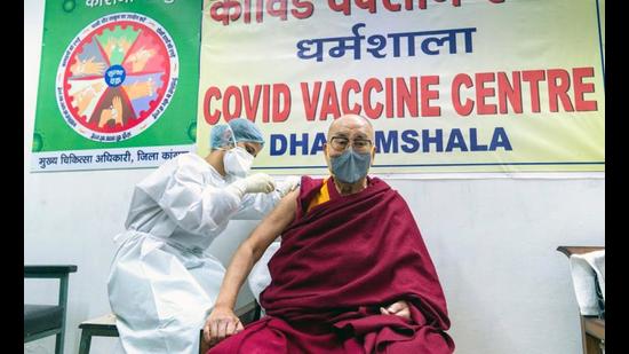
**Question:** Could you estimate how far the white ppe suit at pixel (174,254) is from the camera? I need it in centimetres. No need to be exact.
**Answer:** 170

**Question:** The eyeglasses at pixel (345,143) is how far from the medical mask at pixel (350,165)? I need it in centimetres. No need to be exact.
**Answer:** 8

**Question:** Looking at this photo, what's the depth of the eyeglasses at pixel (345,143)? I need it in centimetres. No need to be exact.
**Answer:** 158

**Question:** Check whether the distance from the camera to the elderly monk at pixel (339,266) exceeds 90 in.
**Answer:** no

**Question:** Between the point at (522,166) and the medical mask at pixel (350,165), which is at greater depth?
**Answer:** point at (522,166)

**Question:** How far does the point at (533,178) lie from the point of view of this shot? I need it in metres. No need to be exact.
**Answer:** 1.86

